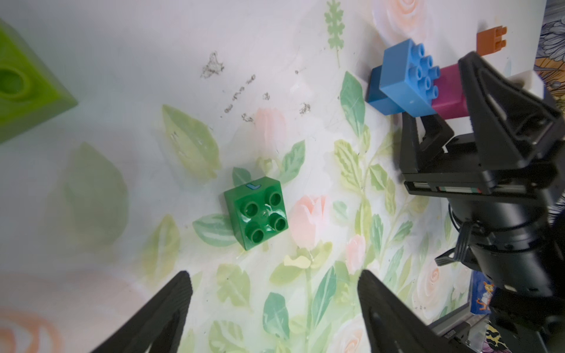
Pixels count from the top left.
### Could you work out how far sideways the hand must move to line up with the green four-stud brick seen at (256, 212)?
left 1.2 cm

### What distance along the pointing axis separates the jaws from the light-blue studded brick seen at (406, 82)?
9.6 cm

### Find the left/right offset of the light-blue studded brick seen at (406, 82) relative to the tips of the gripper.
right 9.7 cm

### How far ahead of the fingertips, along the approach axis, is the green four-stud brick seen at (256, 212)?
3.0 cm

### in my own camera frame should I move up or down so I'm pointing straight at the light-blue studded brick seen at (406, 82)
up

